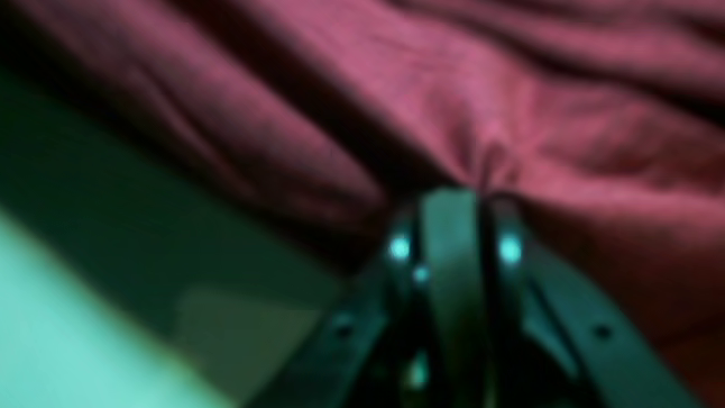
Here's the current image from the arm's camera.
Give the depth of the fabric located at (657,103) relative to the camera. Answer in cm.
20.0
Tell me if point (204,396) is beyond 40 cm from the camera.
no
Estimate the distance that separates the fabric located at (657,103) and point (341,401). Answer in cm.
17.5
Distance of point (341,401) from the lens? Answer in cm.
7.0
